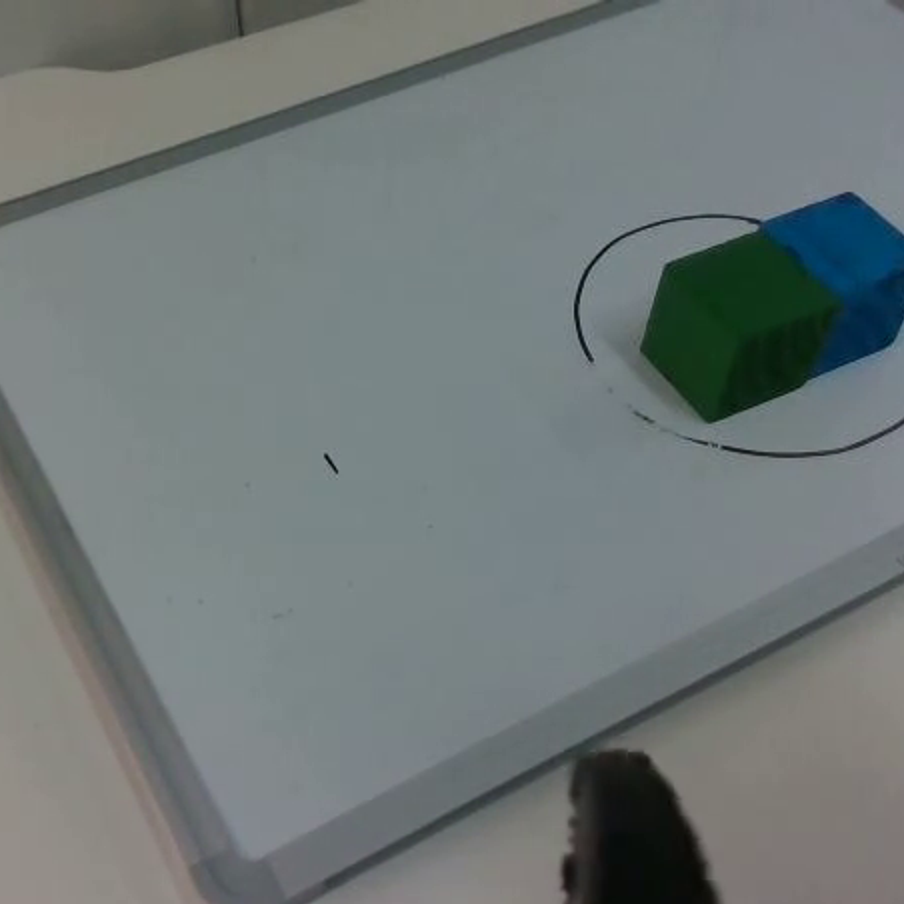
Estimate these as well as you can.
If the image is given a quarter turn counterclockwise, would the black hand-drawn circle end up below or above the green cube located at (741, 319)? above
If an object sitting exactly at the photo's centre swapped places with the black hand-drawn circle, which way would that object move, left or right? right
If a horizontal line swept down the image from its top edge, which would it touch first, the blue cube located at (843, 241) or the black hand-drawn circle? the blue cube
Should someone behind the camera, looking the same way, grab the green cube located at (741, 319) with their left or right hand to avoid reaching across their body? right
